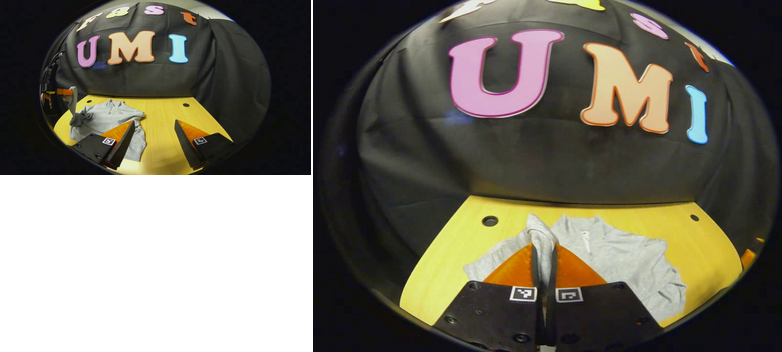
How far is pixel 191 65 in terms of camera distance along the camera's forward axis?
0.605 meters

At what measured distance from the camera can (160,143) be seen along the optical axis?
0.883 ft

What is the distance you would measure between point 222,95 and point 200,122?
0.471 meters

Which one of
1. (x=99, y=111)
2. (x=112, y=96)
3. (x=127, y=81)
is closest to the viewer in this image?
(x=99, y=111)

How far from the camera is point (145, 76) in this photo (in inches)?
23.87

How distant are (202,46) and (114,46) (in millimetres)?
776

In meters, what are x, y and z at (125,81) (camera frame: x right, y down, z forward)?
(-0.253, -0.072, 0.608)

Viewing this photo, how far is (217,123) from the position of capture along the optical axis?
343 millimetres

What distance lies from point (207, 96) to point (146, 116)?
2.292ft

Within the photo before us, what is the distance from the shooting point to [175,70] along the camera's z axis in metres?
0.611

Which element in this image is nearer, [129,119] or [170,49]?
[129,119]

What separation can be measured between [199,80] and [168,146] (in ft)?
2.191

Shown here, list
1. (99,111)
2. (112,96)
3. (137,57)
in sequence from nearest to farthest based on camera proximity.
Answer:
(99,111) → (137,57) → (112,96)

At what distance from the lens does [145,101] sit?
2.082 ft

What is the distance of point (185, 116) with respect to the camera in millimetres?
454

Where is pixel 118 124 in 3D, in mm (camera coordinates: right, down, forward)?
(-182, 196, 315)

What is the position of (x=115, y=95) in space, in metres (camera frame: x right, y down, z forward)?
(-0.379, 0.069, 0.668)

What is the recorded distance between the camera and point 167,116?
46.0 centimetres

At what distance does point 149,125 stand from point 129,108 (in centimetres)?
19.4

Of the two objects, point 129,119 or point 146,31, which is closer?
point 129,119

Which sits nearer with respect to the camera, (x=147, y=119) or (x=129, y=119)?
(x=129, y=119)

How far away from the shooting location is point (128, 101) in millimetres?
620

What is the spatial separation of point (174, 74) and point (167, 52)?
0.214m
